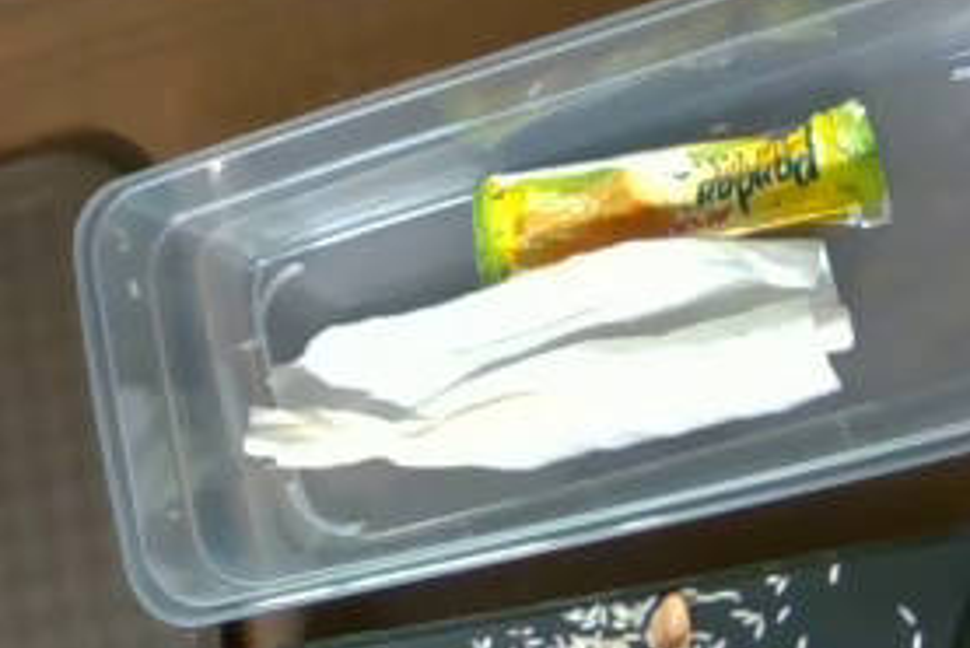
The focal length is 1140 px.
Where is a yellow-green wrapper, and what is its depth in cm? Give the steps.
Location: (677, 194)
Opposite edges: (474, 222), (876, 160)
Size in pixels = sqrt((876 - 474)^2 + (222 - 160)^2) = 407 px
Physical size ≈ 13.0 cm
Distance = focal length * physical size / size in pixels = 1140 * 13.0 / 407 = 36.4 cm
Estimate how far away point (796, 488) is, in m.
0.357
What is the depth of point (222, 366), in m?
0.414
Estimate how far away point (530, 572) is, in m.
0.389
